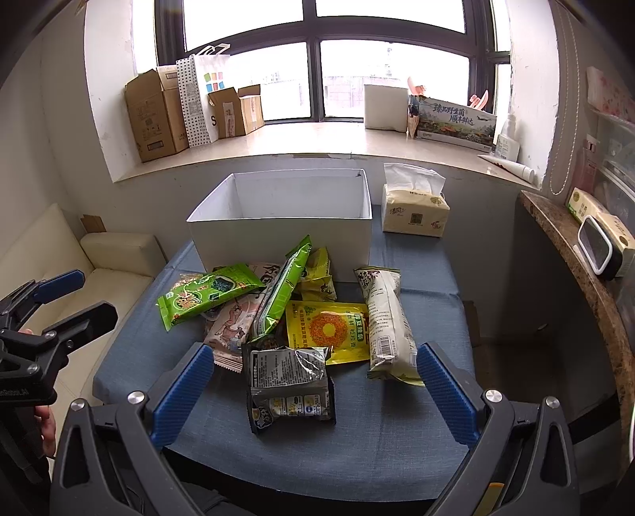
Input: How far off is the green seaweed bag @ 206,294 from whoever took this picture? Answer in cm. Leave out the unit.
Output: 31.2
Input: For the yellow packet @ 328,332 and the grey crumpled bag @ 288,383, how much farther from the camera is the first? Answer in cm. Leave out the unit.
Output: 6.3
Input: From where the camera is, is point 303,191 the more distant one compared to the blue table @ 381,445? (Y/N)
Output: Y
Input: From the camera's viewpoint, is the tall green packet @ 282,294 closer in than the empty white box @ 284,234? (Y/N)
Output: Y
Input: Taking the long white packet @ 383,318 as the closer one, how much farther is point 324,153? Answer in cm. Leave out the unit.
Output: 25.7
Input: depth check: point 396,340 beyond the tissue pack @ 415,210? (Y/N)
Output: N
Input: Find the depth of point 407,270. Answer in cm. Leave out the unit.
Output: 41.0
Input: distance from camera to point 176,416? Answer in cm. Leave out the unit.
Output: 6.8
